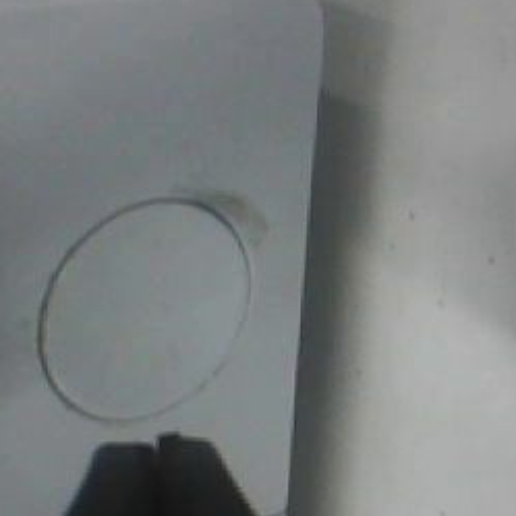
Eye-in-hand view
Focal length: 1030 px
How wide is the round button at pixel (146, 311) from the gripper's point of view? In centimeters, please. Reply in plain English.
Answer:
The width of the round button at pixel (146, 311) is 3.6cm.
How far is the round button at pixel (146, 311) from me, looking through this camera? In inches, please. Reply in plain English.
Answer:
The camera is separated from the round button at pixel (146, 311) by 6.0in.
